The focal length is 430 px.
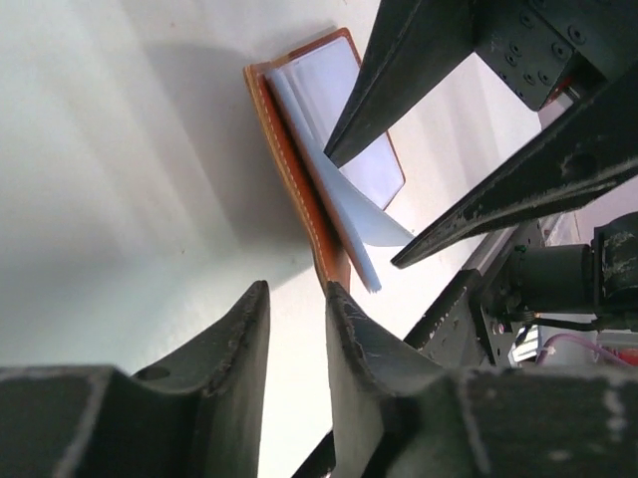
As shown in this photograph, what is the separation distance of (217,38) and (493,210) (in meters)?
0.138

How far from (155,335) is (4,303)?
1.92 inches

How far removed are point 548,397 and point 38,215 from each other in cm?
14.3

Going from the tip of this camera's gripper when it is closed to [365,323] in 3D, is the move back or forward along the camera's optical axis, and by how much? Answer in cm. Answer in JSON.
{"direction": "back", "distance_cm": 4.6}

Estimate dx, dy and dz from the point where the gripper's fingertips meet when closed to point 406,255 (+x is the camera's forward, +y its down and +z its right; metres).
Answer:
(0.017, -0.012, 0.041)

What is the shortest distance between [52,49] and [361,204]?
0.119 meters

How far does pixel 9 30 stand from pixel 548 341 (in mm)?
520

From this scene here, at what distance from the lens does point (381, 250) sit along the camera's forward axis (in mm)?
267

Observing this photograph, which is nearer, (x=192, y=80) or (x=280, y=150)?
(x=280, y=150)

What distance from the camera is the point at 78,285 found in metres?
0.135

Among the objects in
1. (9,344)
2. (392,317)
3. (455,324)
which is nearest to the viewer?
(9,344)

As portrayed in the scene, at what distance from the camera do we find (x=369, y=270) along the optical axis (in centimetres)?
16.3

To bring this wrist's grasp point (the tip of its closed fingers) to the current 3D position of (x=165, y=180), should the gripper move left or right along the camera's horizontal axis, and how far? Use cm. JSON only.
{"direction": "left", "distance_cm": 5.1}

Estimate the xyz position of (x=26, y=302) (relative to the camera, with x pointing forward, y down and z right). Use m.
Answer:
(0.124, 0.019, -0.088)

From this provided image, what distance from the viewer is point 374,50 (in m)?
0.149

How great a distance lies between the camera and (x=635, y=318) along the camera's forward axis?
0.330 meters

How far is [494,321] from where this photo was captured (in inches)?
14.46

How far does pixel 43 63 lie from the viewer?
0.133 m

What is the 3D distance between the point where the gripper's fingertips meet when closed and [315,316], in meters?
0.072

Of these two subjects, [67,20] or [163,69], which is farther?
[163,69]

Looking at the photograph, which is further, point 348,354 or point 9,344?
point 9,344

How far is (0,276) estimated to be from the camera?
0.119 m

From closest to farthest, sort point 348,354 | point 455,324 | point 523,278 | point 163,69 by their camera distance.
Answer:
1. point 348,354
2. point 163,69
3. point 455,324
4. point 523,278

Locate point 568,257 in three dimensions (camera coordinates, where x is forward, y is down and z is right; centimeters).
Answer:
(37.9, 1.6, 21.6)

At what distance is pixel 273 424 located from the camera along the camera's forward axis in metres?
0.190

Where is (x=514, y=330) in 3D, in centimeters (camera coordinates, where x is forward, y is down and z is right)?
(39.8, 8.4, 17.9)

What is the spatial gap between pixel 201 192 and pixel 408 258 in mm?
87
